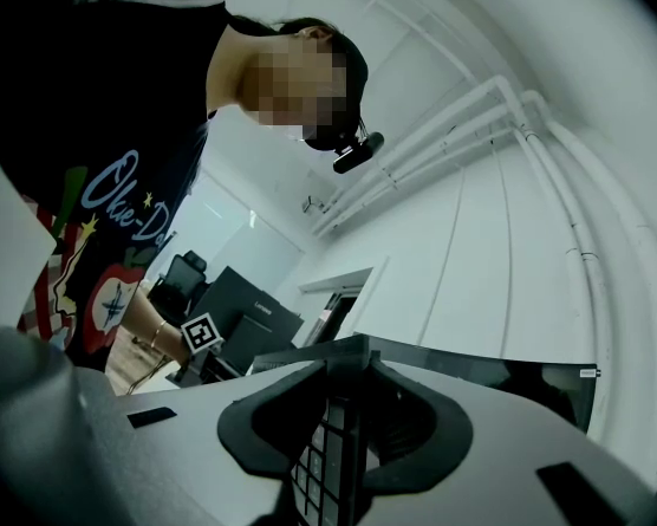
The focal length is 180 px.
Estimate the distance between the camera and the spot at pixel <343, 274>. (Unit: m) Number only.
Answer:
1.76
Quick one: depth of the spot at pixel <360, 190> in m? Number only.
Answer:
2.14
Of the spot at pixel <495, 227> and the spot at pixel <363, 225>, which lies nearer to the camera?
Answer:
spot at pixel <495, 227>
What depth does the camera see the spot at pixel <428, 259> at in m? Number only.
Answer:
0.88
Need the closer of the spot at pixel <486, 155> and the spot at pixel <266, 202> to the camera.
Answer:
spot at pixel <486, 155>
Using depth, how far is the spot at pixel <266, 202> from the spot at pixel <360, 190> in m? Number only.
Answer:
2.04
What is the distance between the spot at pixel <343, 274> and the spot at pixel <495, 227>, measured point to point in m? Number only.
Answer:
1.34
